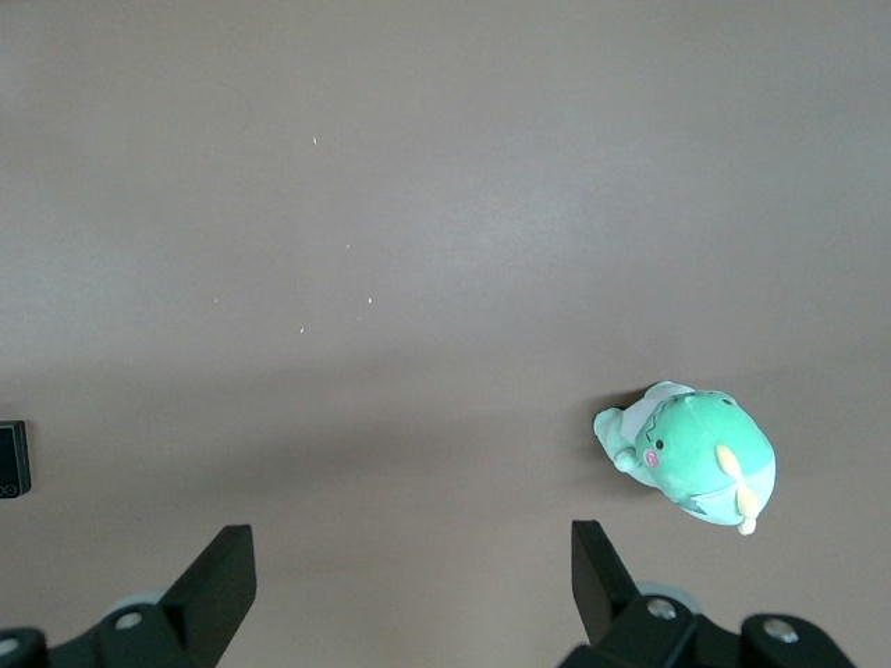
(1) Tell the distance of the fingers tips to the green plush toy at pixel x=685, y=441. Measure in millimeters. Spell it out.
Solution: three hundred thirty-three millimetres
